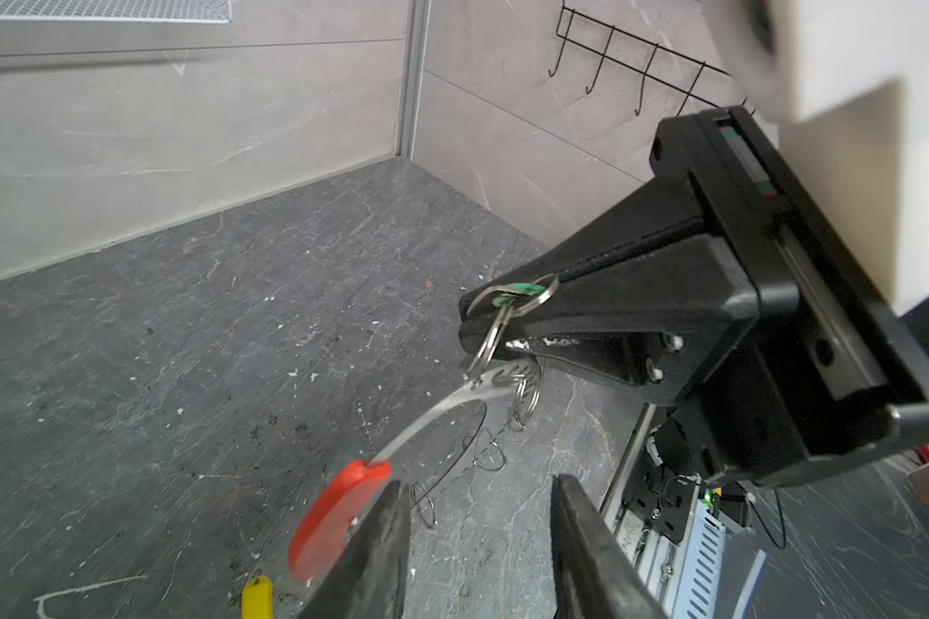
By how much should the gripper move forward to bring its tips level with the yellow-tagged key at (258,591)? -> 125 millimetres
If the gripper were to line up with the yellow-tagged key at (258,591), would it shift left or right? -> left
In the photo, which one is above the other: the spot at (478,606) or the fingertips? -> the fingertips
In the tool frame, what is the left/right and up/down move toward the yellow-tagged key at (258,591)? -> left 185 millimetres; down 278 millimetres
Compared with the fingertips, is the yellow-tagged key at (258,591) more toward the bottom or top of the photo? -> bottom
